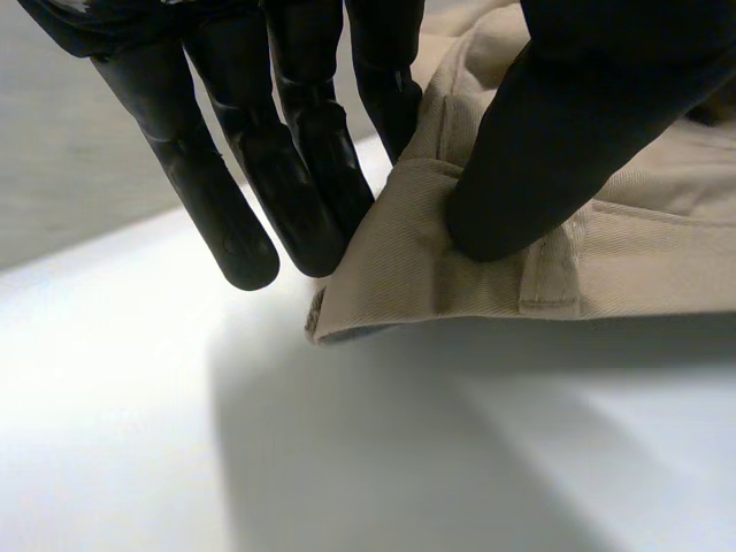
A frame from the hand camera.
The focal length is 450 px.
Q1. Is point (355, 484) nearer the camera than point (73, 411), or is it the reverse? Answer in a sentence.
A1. In this photo, of point (355, 484) and point (73, 411), the one closer to the camera is point (355, 484).

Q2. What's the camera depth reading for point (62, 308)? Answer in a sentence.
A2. Seen from the camera, point (62, 308) lies at a depth of 0.411 m.

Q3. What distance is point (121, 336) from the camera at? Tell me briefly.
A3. From the lens, point (121, 336) is about 0.365 m away.

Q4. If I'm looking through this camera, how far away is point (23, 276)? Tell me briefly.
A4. The z-distance from the camera to point (23, 276) is 0.496 m.

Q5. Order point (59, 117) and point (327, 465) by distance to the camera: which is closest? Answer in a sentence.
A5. Of point (59, 117) and point (327, 465), nearest the camera position is point (327, 465).

